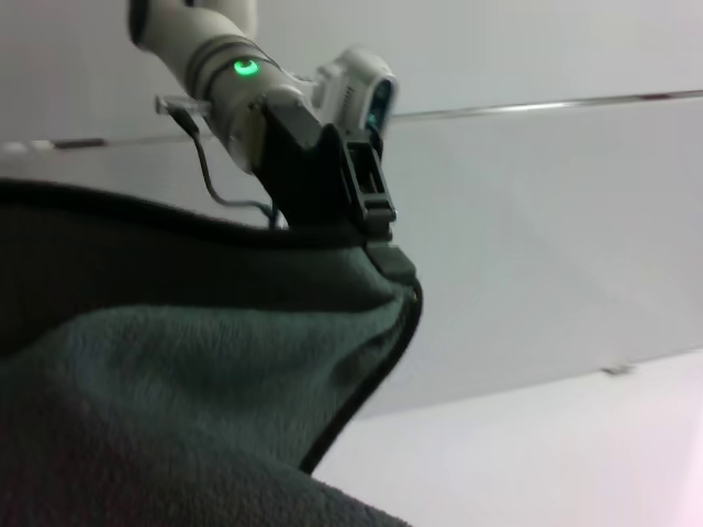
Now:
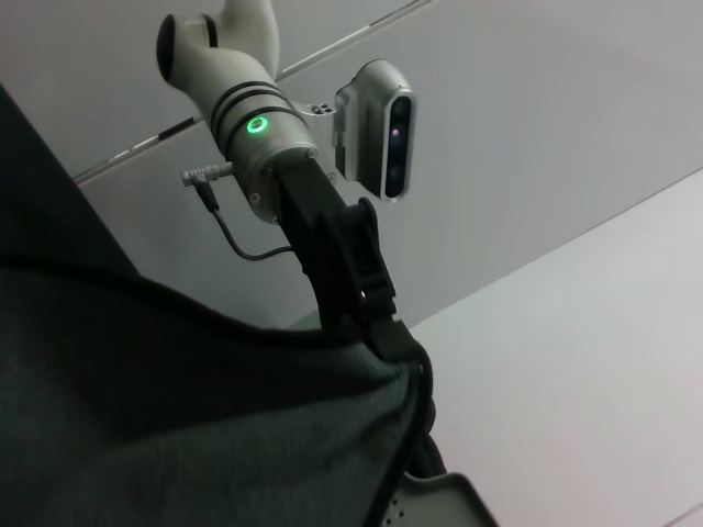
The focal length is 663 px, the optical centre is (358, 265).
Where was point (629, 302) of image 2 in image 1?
[479, 486]
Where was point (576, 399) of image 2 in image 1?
out of view
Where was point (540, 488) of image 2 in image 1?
out of view
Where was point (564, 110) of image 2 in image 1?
[471, 274]
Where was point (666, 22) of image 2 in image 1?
[584, 228]
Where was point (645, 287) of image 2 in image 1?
[498, 475]
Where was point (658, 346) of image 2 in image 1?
out of view
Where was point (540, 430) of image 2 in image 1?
out of view
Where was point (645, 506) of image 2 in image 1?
out of view
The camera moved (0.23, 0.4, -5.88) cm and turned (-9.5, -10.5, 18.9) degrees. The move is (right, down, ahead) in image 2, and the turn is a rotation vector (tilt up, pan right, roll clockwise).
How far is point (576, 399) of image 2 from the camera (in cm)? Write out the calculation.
Match in image 1: out of view, so can't triangulate
Depth ≈ 73.9 cm
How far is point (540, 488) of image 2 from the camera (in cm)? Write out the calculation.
Match in image 1: out of view, so can't triangulate
Depth ≈ 68.6 cm
